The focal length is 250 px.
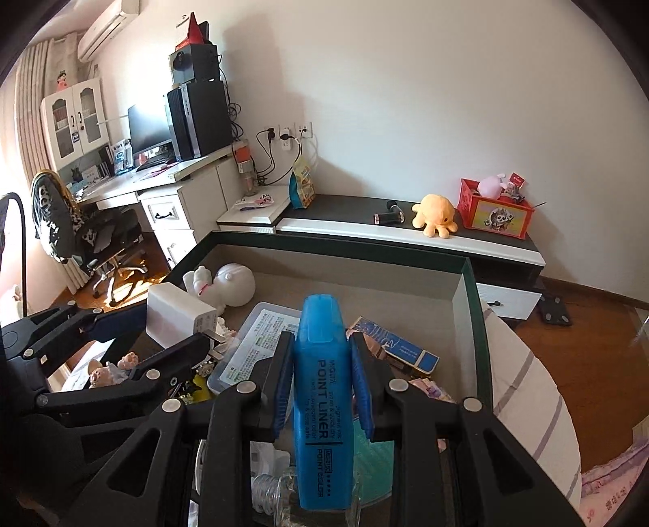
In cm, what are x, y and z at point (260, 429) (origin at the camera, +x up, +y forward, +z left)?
(-4.4, 6.2, 1.7)

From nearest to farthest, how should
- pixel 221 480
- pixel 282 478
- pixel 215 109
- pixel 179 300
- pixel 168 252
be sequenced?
1. pixel 221 480
2. pixel 282 478
3. pixel 179 300
4. pixel 215 109
5. pixel 168 252

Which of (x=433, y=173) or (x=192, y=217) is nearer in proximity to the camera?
(x=192, y=217)

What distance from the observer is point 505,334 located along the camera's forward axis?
0.629 feet

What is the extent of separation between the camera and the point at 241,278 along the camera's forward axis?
0.225 metres

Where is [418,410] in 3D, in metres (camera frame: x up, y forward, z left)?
(-0.040, 0.064, -0.030)

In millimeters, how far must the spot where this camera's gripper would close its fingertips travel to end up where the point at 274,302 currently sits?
131

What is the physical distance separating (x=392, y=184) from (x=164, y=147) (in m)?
1.364

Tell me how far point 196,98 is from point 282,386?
118.5 centimetres

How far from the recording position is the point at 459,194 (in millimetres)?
1032

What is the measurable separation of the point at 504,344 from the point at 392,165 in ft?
3.493

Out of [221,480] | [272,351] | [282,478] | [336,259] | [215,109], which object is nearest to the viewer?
[221,480]

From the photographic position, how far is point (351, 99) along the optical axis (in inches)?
35.63

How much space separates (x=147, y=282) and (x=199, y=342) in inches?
69.30

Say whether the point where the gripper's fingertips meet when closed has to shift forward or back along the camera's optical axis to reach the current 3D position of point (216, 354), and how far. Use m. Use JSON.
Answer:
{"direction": "forward", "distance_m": 0.038}

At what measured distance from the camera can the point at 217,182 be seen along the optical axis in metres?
1.013

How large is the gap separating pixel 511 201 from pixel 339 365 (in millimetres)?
1146

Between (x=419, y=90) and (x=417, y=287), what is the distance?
40.98 inches

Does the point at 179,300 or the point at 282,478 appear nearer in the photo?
the point at 282,478

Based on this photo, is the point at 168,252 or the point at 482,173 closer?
the point at 482,173

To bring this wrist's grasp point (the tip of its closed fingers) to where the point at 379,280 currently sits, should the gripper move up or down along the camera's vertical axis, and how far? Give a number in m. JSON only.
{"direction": "up", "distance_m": 0.034}

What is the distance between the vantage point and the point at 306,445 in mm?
86

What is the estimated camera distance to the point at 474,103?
734 mm

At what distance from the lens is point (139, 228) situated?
1388mm

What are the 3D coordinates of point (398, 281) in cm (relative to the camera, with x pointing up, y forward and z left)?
(-0.4, 23.8, -7.7)

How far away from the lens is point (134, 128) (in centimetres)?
104.7

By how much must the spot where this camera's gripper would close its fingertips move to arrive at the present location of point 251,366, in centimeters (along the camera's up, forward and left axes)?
(-2.5, 3.2, 4.9)
